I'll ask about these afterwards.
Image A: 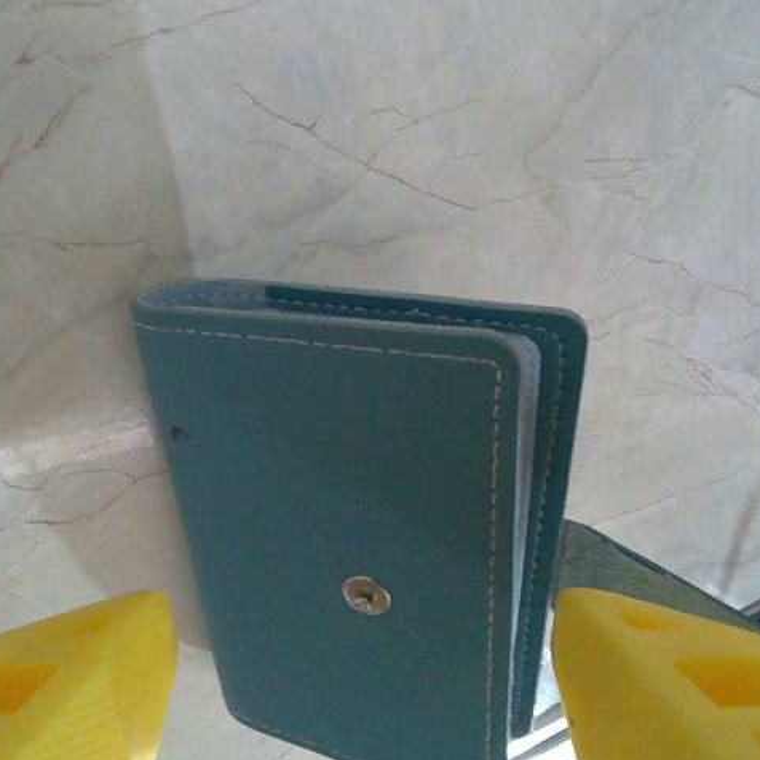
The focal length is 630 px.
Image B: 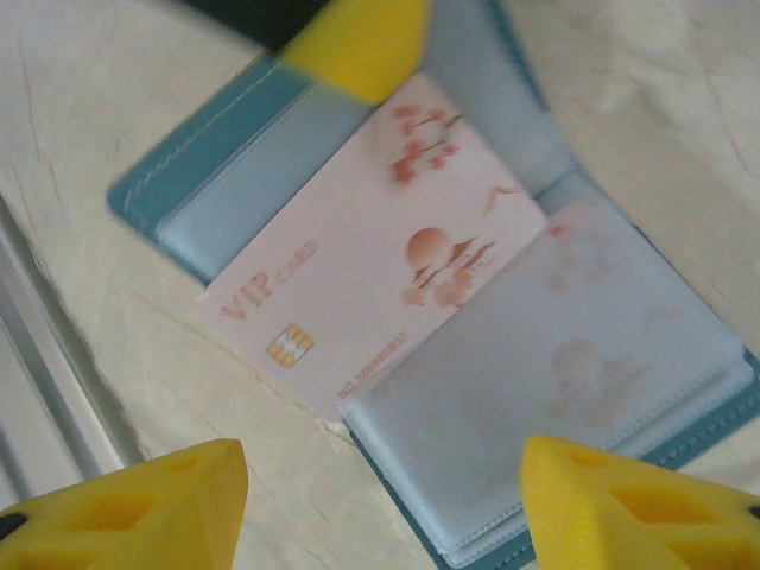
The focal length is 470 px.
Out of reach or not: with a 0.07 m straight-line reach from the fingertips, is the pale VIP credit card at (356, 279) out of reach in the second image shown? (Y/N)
N.
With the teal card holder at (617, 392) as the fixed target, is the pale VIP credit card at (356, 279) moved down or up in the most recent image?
Down.
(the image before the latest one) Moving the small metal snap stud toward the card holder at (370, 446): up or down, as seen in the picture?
Up.
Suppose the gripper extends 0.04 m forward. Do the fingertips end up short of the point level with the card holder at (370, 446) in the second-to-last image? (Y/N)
N.
